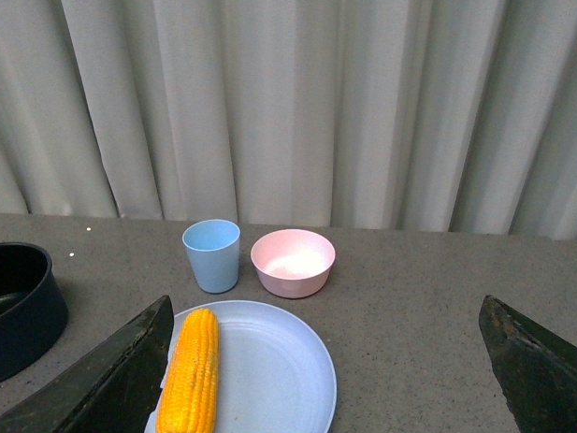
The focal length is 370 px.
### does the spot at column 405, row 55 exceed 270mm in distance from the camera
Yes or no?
yes

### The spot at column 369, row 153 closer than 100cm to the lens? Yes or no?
yes

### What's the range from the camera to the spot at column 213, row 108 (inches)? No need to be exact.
It's about 23in away.

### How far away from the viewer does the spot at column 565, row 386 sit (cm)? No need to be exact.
About 7cm.

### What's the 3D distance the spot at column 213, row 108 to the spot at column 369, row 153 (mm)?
That's roughly 262mm.

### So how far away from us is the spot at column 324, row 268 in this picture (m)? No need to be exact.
Depth: 0.54m.

